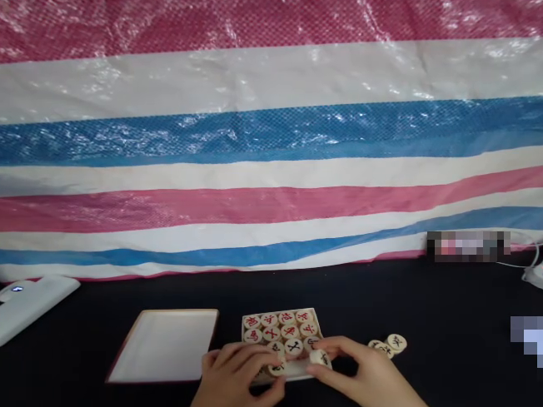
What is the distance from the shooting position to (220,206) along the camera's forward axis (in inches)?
15.09

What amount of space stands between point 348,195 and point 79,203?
14.24 inches

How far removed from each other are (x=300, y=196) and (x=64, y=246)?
37.0 cm

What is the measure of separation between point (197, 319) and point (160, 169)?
11.98 inches

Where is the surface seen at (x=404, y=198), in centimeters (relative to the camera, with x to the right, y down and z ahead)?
(19.8, -0.9, 37.8)

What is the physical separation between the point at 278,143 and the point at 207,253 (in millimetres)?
263

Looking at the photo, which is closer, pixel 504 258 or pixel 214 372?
pixel 214 372

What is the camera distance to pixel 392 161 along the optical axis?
0.320m

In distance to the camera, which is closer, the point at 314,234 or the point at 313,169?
the point at 313,169

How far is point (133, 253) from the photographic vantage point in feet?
1.438

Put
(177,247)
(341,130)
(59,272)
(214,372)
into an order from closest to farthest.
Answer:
1. (341,130)
2. (214,372)
3. (177,247)
4. (59,272)

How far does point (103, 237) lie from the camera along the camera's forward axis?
15.43 inches

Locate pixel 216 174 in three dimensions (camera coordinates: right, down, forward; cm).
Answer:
(-6.8, -4.7, 34.2)

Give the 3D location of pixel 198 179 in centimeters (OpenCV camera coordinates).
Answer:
(-9.3, -4.0, 35.2)

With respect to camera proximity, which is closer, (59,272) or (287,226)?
(287,226)

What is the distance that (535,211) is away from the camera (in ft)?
1.569

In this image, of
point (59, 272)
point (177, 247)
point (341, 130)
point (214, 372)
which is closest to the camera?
point (341, 130)

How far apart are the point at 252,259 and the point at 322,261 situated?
6.01 inches

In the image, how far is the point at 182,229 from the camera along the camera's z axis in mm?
394

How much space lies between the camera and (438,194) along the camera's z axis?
1.238 ft

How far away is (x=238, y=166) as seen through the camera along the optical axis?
1.074ft

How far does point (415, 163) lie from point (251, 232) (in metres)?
0.259

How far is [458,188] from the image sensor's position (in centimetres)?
37.8
